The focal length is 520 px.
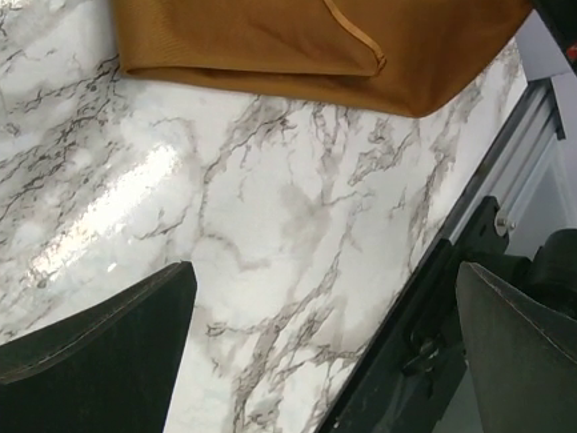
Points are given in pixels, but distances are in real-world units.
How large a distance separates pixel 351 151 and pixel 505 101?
0.911 ft

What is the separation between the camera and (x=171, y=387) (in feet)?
0.45

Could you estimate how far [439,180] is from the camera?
47.7 centimetres

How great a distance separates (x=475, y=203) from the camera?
1.722 ft

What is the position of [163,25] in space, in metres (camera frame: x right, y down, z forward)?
(-0.060, -0.093, 0.259)

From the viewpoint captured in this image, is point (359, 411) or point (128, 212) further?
point (359, 411)

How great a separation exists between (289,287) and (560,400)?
0.28 meters

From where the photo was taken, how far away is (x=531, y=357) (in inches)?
3.51

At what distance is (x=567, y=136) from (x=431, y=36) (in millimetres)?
354

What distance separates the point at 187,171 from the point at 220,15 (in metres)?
0.09

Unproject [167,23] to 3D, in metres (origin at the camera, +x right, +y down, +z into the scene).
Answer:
(-0.059, -0.094, 0.260)

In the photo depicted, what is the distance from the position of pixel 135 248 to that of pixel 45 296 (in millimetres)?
47

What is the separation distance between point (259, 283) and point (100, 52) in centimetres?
16.1

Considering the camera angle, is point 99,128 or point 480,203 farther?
point 480,203

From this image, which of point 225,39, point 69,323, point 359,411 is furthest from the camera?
point 359,411

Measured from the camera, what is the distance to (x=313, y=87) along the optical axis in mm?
350

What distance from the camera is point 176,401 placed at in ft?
0.99

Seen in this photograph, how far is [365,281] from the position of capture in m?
0.41

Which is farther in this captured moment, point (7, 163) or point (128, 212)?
point (128, 212)

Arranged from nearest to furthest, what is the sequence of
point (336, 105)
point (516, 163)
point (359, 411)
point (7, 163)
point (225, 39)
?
point (7, 163) < point (225, 39) < point (336, 105) < point (359, 411) < point (516, 163)

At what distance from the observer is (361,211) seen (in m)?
0.40

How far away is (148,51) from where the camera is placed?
257 millimetres

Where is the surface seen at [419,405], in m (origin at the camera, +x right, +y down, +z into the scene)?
(0.119, 0.172, 0.465)
